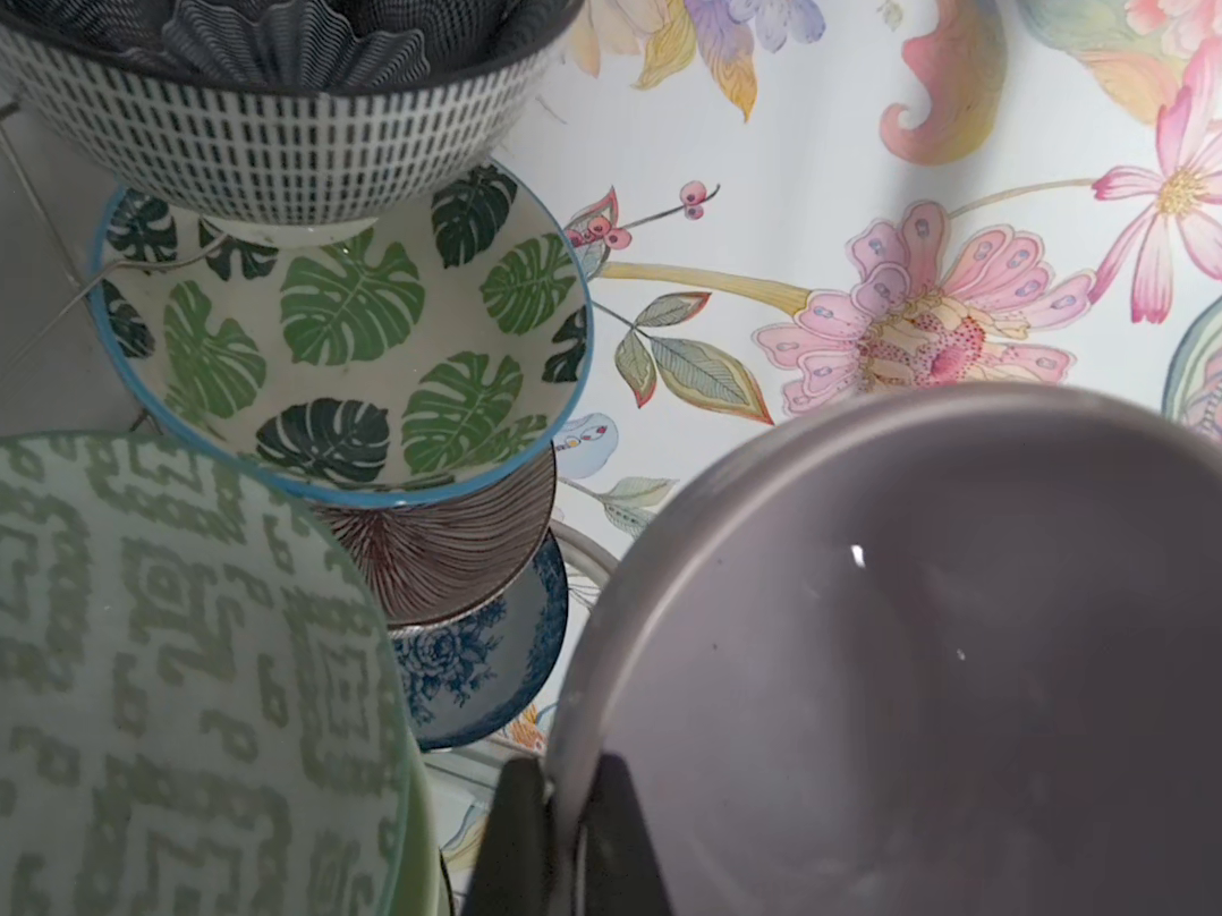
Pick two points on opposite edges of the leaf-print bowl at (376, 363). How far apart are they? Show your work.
True size: about 11.5 cm
Edges: (112, 360), (590, 324)
Apparent size = sqrt((590 - 112)^2 + (360 - 324)^2) = 479 px
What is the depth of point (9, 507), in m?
0.146
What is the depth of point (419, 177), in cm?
13.0
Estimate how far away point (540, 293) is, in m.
0.223
